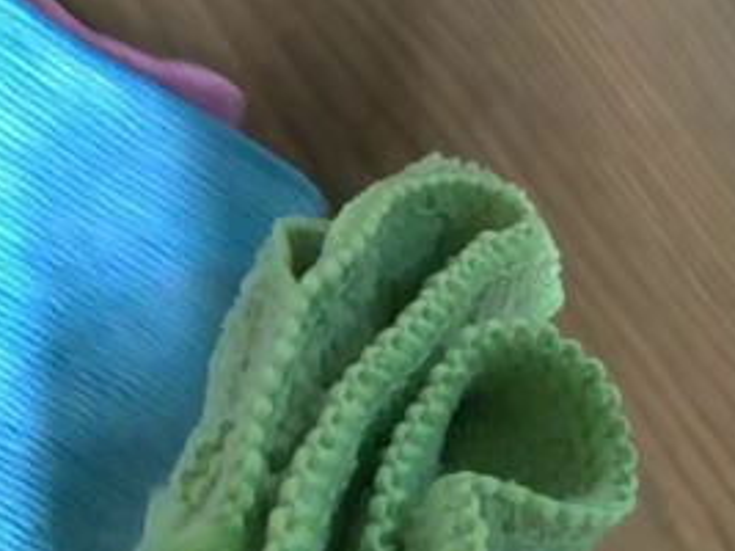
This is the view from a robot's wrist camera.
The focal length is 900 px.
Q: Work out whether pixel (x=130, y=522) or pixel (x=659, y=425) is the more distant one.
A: pixel (x=659, y=425)
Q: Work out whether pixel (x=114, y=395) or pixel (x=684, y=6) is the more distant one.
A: pixel (x=684, y=6)
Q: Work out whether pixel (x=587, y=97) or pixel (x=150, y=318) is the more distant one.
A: pixel (x=587, y=97)
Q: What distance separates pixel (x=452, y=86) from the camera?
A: 31.1 cm
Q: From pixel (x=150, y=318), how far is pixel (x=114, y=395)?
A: 1.6 cm
